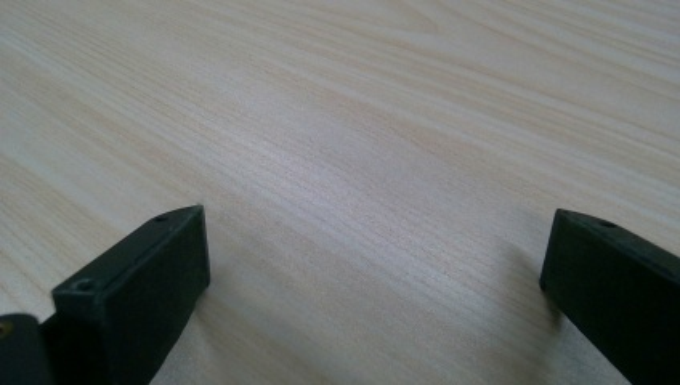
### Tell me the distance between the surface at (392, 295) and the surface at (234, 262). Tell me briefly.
Somewhere around 1.8 inches.

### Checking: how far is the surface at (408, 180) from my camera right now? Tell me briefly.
It's roughly 4.4 inches from the lens.

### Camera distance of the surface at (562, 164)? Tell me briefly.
Around 4.5 inches.

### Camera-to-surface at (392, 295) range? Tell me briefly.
Estimated at 3.8 inches.

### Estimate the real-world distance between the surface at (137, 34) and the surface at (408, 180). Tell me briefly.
5.0 inches or so.

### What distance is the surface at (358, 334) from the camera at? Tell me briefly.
I'd estimate 3.6 inches.

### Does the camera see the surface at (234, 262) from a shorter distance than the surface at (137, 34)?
Yes

